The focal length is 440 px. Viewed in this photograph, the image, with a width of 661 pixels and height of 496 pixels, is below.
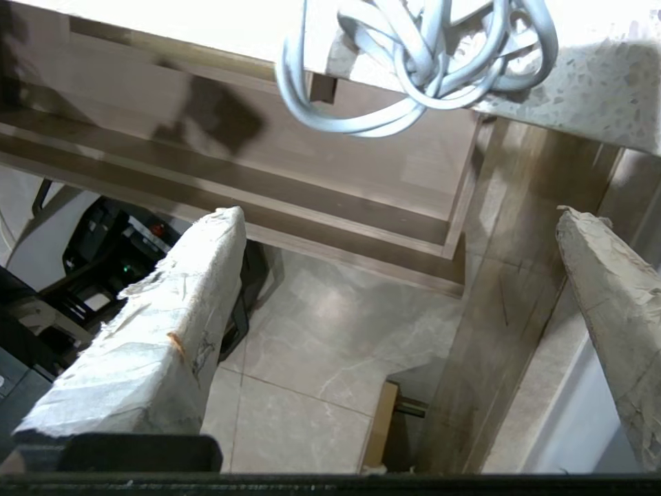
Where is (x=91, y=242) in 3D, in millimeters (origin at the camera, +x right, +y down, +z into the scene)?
(-568, -14, 1103)

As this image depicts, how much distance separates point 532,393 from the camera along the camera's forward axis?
463 millimetres

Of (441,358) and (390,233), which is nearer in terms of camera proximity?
(390,233)

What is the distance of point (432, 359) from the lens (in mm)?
1226

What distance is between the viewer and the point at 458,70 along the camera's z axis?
15.3 centimetres

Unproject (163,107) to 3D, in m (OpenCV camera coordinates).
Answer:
(-0.309, -0.262, 0.851)

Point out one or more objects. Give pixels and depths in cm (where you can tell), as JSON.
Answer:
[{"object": "cord", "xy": [421, 65]}, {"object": "open drawer", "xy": [338, 171], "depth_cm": 78.5}]

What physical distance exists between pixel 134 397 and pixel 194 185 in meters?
0.770

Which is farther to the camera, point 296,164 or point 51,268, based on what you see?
point 51,268

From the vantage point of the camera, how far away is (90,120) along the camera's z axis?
36.02 inches

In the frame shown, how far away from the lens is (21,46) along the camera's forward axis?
2.953 ft

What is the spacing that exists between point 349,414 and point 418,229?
82.0 centimetres

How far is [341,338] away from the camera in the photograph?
1296mm

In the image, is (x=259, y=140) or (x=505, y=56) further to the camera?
(x=259, y=140)

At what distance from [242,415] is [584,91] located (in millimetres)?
1489

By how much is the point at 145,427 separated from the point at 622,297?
89mm

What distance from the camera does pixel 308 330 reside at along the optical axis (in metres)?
1.317

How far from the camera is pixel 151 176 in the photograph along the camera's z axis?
31.98 inches
